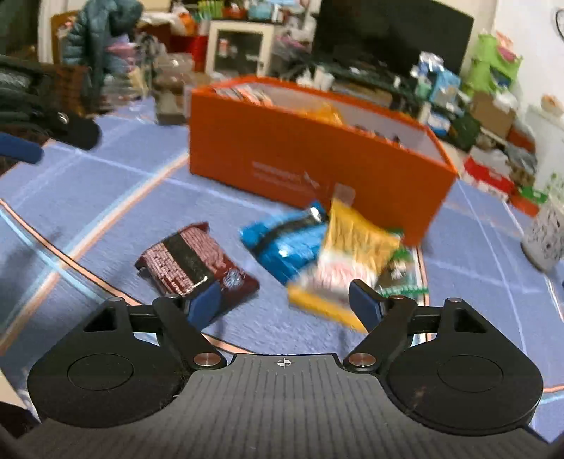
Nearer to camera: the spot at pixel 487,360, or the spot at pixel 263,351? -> the spot at pixel 487,360
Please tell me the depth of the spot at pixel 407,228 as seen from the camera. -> 0.261m
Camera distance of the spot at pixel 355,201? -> 0.261m
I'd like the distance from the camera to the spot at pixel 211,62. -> 1.566m
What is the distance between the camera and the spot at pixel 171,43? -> 1.288m
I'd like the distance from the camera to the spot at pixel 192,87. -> 0.401m
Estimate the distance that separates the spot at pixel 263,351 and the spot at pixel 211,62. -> 1.925m
